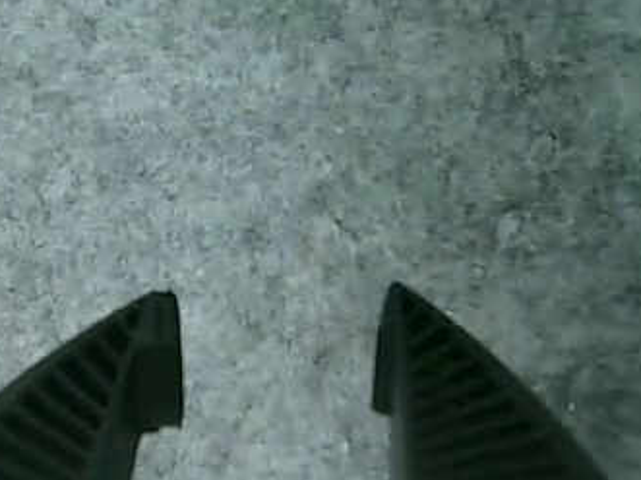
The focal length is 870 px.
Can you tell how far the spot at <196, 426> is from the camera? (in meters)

0.235 m

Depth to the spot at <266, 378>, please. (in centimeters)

23.2 cm

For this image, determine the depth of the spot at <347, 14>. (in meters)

0.208 m

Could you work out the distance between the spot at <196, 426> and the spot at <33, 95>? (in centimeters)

9.7 cm

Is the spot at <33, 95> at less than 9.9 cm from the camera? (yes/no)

no

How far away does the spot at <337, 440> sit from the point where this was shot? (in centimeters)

23.8 cm

